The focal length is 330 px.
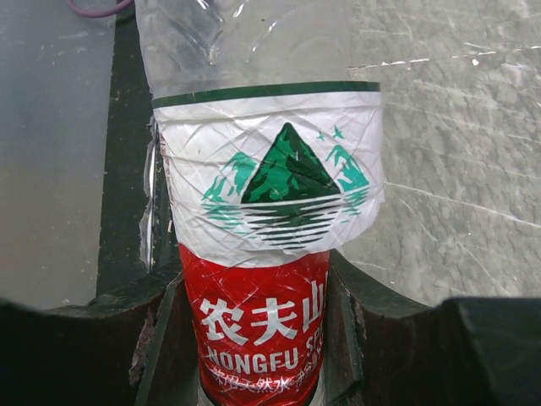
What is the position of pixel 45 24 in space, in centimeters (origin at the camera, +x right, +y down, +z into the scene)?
(-27.7, -21.1, 39.4)

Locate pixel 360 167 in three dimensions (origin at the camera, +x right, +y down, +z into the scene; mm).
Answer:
(19, -8, 76)

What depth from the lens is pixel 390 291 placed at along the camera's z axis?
0.275 feet

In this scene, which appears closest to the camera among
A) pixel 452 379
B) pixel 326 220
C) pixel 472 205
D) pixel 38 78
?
pixel 452 379

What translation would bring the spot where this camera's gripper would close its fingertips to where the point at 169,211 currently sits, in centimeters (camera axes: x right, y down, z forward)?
(-9.8, -0.9, 17.0)

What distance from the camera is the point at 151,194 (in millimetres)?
323

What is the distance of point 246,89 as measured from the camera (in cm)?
6.5

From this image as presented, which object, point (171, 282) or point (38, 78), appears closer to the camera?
point (171, 282)

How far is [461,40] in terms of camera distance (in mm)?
322

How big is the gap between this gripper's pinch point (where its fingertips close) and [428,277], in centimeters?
19.0

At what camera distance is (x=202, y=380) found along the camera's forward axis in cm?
9.7

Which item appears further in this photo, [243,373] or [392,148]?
[392,148]

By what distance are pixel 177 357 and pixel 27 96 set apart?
0.42 metres

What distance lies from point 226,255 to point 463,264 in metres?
0.27

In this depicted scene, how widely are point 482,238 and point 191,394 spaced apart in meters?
0.27

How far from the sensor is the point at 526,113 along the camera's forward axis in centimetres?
29.8

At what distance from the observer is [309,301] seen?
0.09 meters

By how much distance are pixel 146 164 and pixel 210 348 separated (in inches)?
10.99

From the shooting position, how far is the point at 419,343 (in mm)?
39

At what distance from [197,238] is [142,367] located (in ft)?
0.09

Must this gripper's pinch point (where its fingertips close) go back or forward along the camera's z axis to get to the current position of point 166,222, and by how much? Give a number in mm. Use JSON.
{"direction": "forward", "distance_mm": 168}

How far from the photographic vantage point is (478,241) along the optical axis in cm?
27.9

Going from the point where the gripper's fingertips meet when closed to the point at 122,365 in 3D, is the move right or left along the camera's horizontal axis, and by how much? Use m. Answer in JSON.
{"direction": "left", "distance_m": 0.023}

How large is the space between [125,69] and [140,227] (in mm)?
179

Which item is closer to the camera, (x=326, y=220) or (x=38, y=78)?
(x=326, y=220)

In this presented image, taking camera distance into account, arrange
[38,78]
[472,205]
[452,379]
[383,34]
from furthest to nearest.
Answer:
[38,78] → [383,34] → [472,205] → [452,379]

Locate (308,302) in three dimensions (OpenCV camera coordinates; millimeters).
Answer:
(8, 26, 85)
